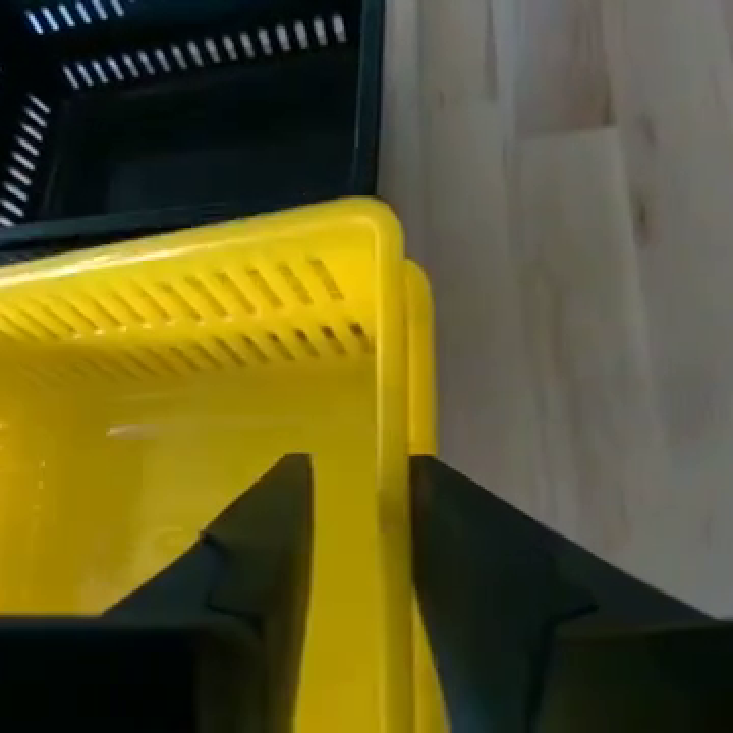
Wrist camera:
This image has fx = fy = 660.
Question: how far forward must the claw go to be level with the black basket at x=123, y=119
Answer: 26.5 centimetres

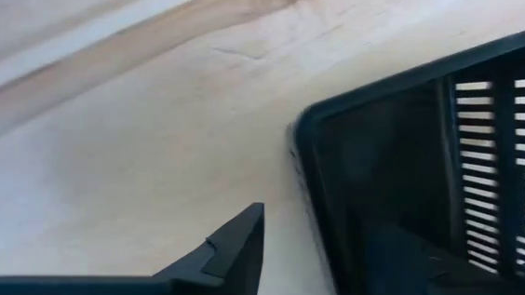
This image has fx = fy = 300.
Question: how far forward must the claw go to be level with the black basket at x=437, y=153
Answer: 5.4 centimetres

